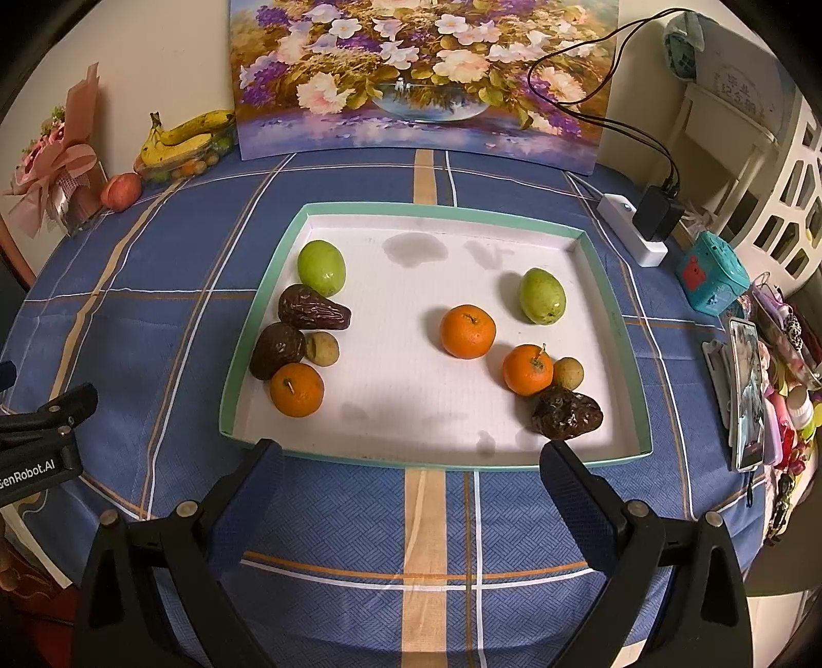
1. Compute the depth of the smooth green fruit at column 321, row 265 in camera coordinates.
Approx. 22.9cm.
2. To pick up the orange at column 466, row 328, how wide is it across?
Approx. 3.9cm.
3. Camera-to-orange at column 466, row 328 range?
Approx. 20.8cm.
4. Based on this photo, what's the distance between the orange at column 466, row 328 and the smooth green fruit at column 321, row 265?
Approx. 11.9cm.
